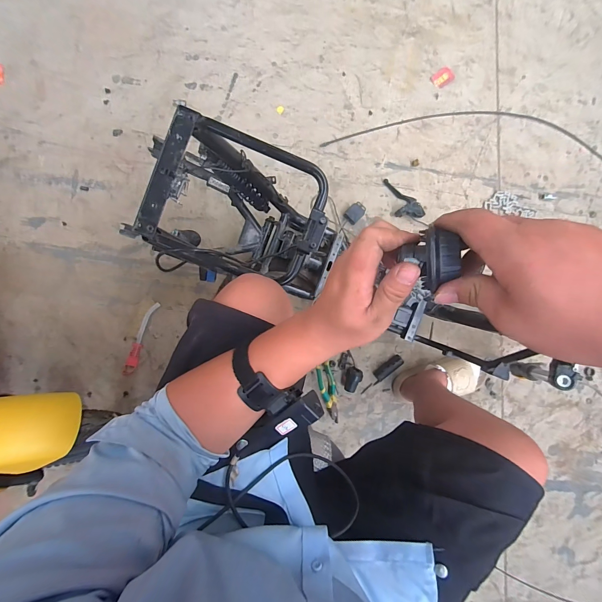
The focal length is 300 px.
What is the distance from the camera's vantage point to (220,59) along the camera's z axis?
38.58 inches

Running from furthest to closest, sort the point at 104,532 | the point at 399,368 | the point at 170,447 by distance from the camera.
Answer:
the point at 399,368 → the point at 170,447 → the point at 104,532

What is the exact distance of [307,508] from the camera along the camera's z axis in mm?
411

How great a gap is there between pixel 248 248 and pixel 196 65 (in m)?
0.68

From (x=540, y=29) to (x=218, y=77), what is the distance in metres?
1.09

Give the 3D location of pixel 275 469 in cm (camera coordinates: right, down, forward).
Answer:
(-3.5, 23.2, 41.3)

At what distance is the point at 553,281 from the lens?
16.5 cm

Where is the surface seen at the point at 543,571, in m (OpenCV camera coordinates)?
(0.741, 0.824, 0.917)

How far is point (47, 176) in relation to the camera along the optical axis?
923 mm

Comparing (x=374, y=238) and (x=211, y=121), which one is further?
(x=211, y=121)

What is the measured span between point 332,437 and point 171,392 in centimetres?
71.8

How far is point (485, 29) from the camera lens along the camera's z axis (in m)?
1.00

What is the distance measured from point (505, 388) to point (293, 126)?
1.07 m

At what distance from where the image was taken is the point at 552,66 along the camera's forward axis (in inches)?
39.66

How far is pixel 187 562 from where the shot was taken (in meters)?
0.22

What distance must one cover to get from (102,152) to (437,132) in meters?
1.08

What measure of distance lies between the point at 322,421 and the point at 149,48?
1.31 metres

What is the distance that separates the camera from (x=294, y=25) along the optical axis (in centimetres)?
98.9

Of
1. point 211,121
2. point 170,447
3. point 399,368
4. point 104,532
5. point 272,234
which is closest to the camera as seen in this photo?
point 104,532

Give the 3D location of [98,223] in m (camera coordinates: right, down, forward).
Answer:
(-0.614, -0.234, 0.911)

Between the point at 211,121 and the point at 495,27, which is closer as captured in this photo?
the point at 211,121

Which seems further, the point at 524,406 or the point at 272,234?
the point at 524,406

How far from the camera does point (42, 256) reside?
905 millimetres
